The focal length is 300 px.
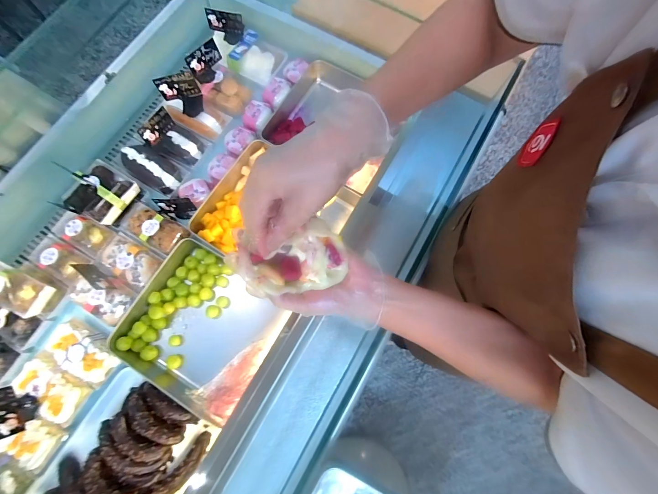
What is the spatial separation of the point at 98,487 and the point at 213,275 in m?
0.456

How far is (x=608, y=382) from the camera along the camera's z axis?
19.6cm

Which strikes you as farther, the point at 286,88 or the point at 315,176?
the point at 286,88

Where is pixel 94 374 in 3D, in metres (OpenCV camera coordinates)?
(-0.510, 0.276, 0.651)

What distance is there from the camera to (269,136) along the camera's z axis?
791 millimetres

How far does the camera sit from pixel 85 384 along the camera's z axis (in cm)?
65.9

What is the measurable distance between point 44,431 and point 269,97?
935 mm

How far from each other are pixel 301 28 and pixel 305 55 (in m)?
0.062

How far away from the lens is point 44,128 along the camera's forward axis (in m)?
0.746

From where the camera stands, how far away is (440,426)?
1252 mm

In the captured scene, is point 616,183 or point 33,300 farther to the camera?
point 33,300

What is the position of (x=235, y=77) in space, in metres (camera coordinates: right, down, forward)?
(-0.267, -0.481, 0.851)

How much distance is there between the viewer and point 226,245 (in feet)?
2.366

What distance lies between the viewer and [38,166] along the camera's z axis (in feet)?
2.509

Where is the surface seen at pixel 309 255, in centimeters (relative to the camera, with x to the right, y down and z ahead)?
(-2.1, 0.9, 31.9)

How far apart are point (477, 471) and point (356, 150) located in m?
1.505

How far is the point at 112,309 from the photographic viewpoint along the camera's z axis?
673 millimetres

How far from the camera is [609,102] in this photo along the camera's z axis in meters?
0.198

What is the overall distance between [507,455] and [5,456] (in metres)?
1.589

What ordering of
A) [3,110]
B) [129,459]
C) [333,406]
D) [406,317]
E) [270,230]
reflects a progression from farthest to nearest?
[3,110] → [129,459] → [333,406] → [406,317] → [270,230]

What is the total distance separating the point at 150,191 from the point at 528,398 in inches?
33.56

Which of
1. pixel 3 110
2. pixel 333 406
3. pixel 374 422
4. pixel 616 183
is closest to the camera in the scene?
pixel 616 183
